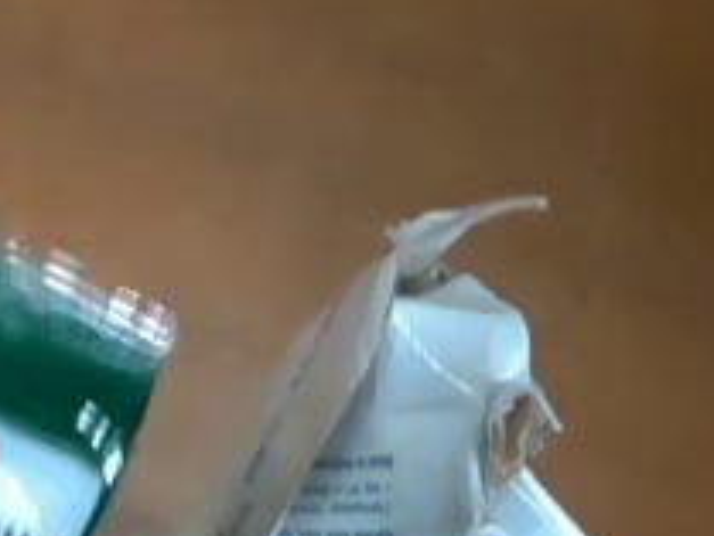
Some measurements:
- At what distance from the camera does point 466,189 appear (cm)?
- The depth is 38.6cm.
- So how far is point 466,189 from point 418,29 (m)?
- Around 0.055m, point to point.
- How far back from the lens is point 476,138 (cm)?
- I'd say 38.9cm.
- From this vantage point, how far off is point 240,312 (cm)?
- Around 32.7cm.
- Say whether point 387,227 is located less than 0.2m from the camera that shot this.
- Nope
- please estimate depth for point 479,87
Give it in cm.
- About 39.1cm from the camera.
